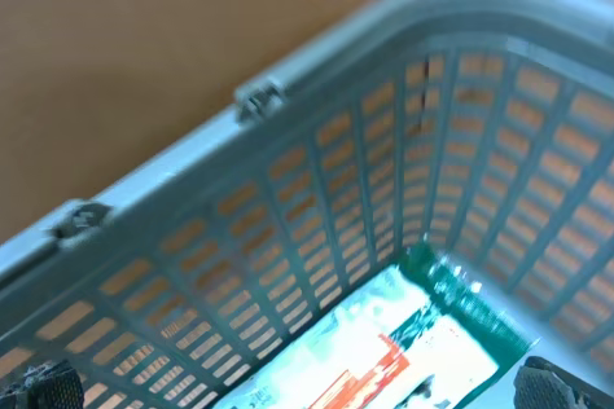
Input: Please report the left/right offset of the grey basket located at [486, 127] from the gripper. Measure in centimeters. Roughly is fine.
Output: right by 13
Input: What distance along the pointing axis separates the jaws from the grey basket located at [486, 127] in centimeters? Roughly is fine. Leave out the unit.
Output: 22
